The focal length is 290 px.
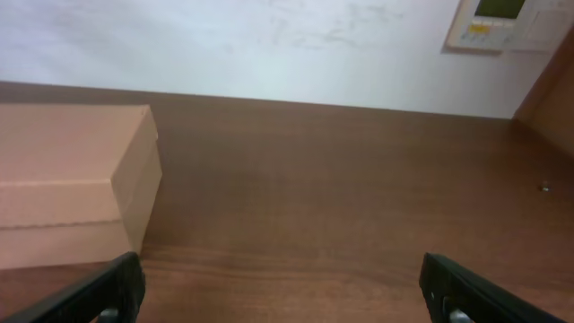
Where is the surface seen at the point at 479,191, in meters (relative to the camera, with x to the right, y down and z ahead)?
(0.283, 0.045, 0.419)

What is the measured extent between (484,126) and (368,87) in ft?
0.853

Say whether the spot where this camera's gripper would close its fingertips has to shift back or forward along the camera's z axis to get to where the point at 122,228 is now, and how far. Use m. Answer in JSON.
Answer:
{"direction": "forward", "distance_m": 0.154}

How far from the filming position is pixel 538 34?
1.775 ft

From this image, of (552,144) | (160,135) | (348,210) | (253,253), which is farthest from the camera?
(552,144)

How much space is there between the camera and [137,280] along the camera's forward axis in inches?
3.58

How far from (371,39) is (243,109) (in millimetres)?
281

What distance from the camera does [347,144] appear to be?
1.633 feet

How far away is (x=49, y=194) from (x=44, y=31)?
49.4cm

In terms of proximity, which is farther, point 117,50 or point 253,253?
point 117,50

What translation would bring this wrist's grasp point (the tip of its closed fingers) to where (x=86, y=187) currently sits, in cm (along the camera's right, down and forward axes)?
(-14.8, -1.4, 12.1)

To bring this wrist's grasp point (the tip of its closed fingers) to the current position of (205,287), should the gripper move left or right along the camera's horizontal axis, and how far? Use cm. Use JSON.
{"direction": "left", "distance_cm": 7.1}

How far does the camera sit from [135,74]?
0.583 metres

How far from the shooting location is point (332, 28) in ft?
1.776

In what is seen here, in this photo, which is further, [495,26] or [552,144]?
[552,144]

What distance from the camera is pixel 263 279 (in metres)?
0.275

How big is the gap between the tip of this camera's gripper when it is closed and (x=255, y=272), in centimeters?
20.1

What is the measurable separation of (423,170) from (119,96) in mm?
575

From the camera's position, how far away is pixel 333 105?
627 mm

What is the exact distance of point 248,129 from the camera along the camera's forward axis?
50.9cm

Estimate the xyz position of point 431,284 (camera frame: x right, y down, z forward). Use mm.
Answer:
(45, 38, 89)

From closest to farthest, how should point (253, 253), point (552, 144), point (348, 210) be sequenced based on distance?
1. point (253, 253)
2. point (348, 210)
3. point (552, 144)

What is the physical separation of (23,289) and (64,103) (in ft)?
1.317

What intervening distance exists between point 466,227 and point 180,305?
0.335 meters

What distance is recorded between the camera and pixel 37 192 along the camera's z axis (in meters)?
0.212

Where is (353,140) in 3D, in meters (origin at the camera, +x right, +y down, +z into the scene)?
(0.122, -0.035, 0.512)

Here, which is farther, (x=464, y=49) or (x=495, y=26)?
(x=464, y=49)
